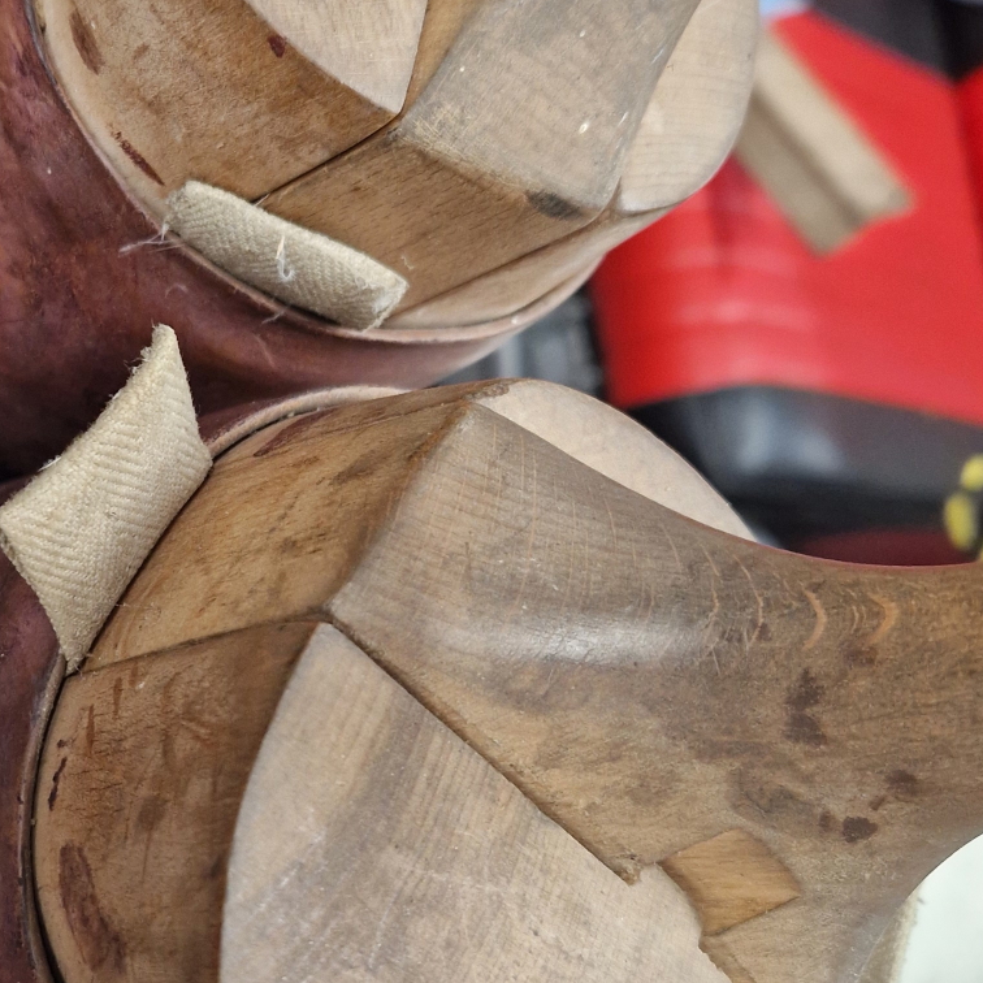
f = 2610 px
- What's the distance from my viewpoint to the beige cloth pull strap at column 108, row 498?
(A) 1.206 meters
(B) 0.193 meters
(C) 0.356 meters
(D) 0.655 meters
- C
